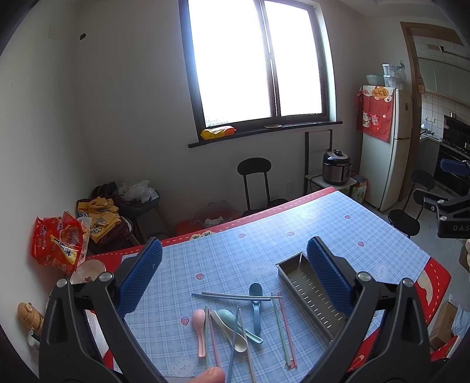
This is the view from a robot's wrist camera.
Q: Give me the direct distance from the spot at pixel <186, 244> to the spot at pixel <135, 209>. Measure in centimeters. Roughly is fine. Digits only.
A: 55
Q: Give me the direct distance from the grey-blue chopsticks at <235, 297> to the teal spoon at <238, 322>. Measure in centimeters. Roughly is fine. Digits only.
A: 8
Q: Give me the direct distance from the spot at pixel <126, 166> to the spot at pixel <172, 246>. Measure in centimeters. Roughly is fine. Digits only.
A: 84
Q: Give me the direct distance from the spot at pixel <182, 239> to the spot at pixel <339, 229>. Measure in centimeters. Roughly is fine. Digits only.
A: 62
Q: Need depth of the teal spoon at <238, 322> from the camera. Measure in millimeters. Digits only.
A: 359
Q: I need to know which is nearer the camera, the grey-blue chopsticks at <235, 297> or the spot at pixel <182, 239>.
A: grey-blue chopsticks at <235, 297>
